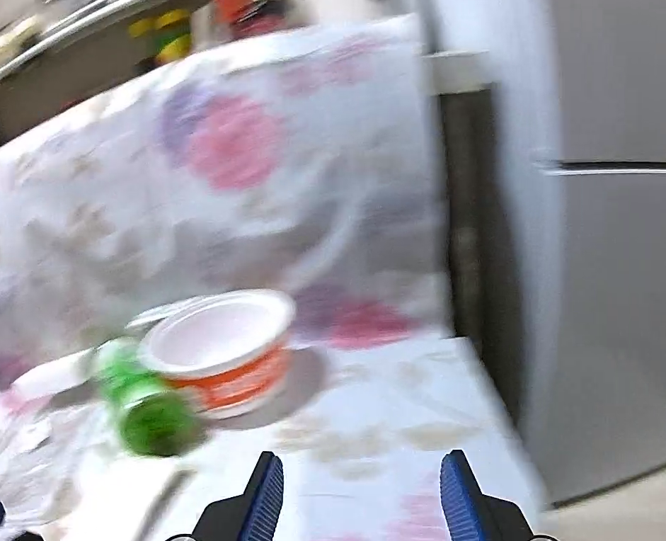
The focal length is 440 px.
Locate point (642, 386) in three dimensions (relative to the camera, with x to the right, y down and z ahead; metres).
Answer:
(0.476, 0.156, 0.529)

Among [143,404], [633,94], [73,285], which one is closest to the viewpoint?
[143,404]

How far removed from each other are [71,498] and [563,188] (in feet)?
1.855

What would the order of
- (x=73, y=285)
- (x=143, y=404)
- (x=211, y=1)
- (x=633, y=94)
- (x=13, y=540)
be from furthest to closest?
(x=211, y=1)
(x=73, y=285)
(x=633, y=94)
(x=143, y=404)
(x=13, y=540)

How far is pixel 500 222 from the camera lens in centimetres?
58.9

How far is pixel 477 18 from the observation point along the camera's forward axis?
502 millimetres

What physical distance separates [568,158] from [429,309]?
0.232m

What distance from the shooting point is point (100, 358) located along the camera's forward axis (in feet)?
1.338

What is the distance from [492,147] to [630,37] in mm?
255

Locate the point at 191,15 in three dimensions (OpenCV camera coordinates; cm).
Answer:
(-29.5, -54.7, 76.7)

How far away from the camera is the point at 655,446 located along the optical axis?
0.593 metres

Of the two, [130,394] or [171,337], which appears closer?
[130,394]

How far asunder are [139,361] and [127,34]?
30.91 inches

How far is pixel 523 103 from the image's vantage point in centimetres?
44.8

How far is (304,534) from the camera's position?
241 mm

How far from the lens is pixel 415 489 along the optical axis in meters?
0.255

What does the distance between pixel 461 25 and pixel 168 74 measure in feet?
1.356

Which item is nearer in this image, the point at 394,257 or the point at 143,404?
the point at 143,404

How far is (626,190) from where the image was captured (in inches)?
16.13

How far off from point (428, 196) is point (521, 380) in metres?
0.339

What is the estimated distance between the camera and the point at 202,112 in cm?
44.9

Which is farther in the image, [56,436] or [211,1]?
[211,1]

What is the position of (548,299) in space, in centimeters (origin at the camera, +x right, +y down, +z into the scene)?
(26.0, 2.7, 48.3)
